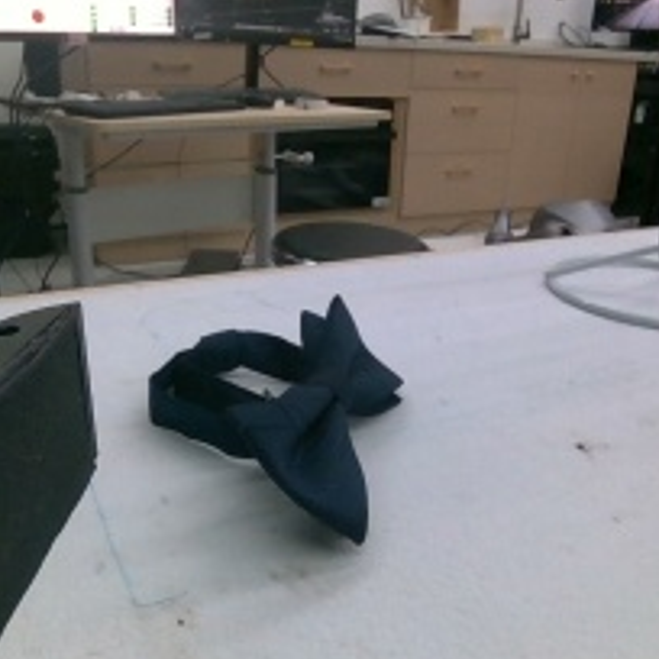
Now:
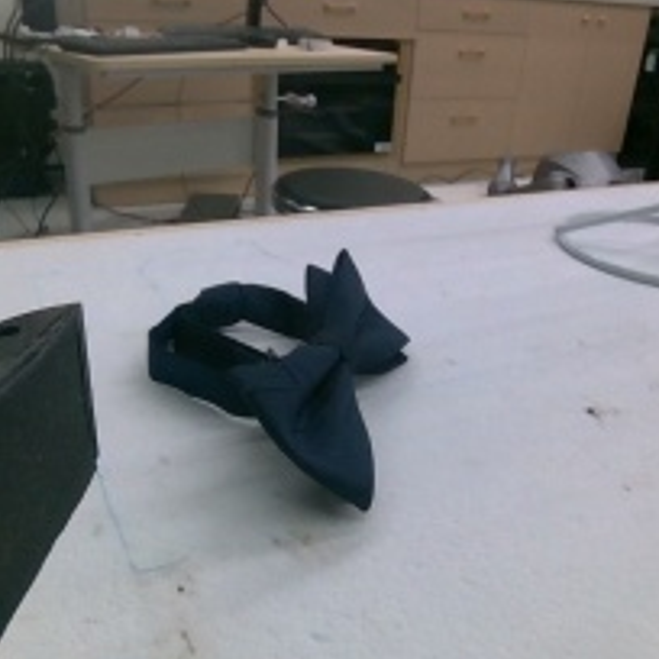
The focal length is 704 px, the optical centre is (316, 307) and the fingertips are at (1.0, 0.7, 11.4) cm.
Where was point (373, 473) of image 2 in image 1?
[367, 508]
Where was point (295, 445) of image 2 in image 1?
[291, 480]
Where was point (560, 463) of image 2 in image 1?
[550, 496]
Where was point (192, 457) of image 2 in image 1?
[191, 496]
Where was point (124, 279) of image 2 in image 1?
[125, 330]
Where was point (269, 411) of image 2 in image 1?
[265, 448]
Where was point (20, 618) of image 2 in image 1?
[24, 653]
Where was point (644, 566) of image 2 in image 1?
[633, 593]
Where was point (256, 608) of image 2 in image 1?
[254, 639]
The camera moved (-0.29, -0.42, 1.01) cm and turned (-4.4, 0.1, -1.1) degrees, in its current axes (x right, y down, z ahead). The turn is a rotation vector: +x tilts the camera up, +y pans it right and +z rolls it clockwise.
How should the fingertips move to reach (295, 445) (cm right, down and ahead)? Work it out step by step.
In image 1: (291, 480)
Lens distortion: small
Without the rotation = (291, 480) rotated by (4.4, -0.1, 1.1) degrees = (287, 423)
Disparity in y = 423 - 445 = -22 px
Pixels from centre = 423 - 307 = 116 px
Depth = (focal length · move down - pixels from centre · move ahead) / disparity = (704 · (-0.42) - 116 · 1.01) / (-22) = (-295.68 - 117.16) / (-22) = -412.84 / (-22) = 18.8 cm
Right of the camera = (x - centre x) · depth / focal length = (295 - 316) · 18.8 / 704 = -0.6 cm
Down from the camera = (y - centre y) · depth / focal length = (445 - 307) · 18.8 / 704 = 3.7 cm
Offset = (right, down, depth) - fingertips = (-0.6, 3.7, 18.8) - (1.0, 0.7, 11.4) = (-1.6, 3.0, 7.4) cm
Would the fingertips close on that exact spot? no
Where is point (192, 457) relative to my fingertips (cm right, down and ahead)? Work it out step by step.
In image 1: (191, 496)
Lens distortion: small
Without the rotation = (191, 496) rotated by (4.4, -0.1, 1.1) degrees = (189, 437)
Disparity in y = 437 - 457 = -20 px
Pixels from centre = 437 - 307 = 130 px
Depth = (focal length · move down - pixels from centre · move ahead) / disparity = (704 · (-0.42) - 130 · 1.01) / (-20) = (-295.68 - 131.3) / (-20) = -426.98 / (-20) = 21.3 cm
Right of the camera = (x - centre x) · depth / focal length = (192 - 316) · 21.3 / 704 = -3.8 cm
Down from the camera = (y - centre y) · depth / focal length = (457 - 307) · 21.3 / 704 = 4.5 cm
Offset = (right, down, depth) - fingertips = (-3.8, 4.5, 21.3) - (1.0, 0.7, 11.4) = (-4.8, 3.8, 9.9) cm
Would the fingertips close on that exact spot? no
